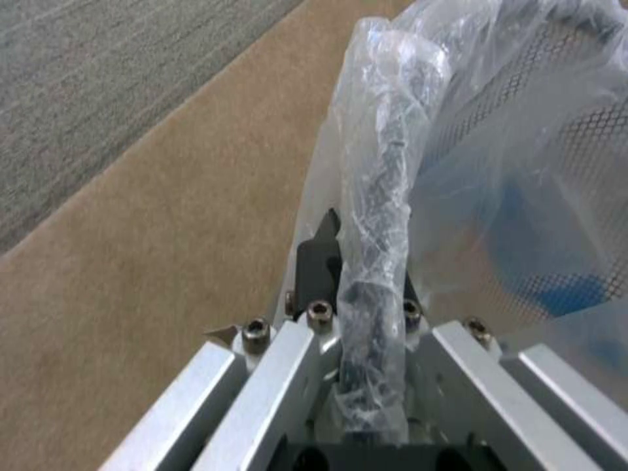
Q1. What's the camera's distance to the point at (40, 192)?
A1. 412 millimeters

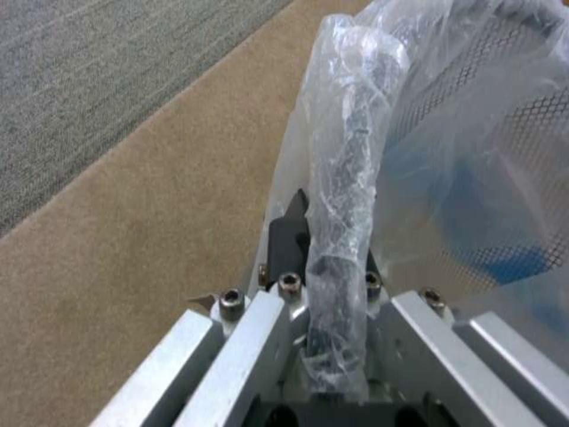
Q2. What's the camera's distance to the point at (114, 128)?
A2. 469 millimeters

